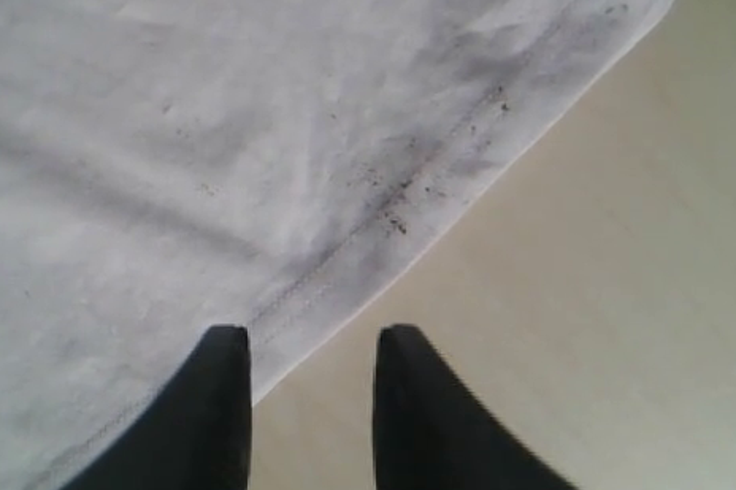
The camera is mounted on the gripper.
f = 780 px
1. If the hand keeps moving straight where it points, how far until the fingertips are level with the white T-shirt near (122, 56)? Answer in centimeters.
12.7 centimeters
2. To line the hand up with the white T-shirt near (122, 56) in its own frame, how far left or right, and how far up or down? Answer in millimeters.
left by 55 millimeters and up by 23 millimeters
